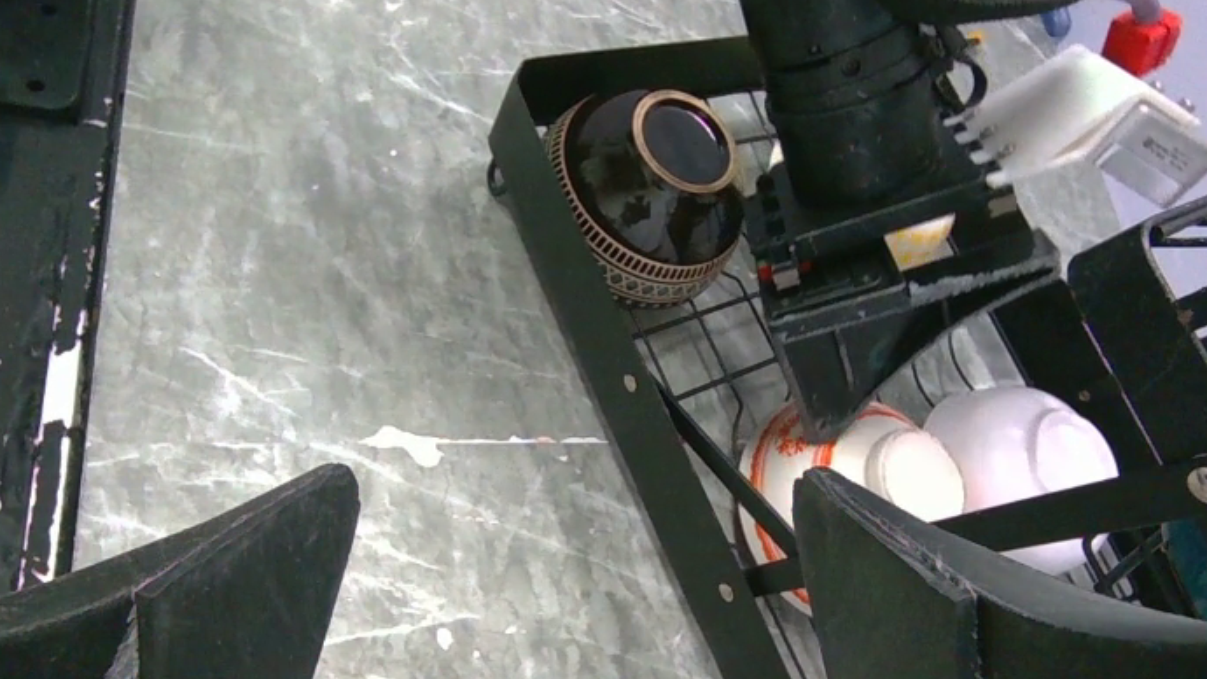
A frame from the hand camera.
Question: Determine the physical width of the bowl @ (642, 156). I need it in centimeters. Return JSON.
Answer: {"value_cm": 8}

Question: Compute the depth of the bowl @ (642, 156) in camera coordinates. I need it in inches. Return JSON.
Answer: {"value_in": 13}

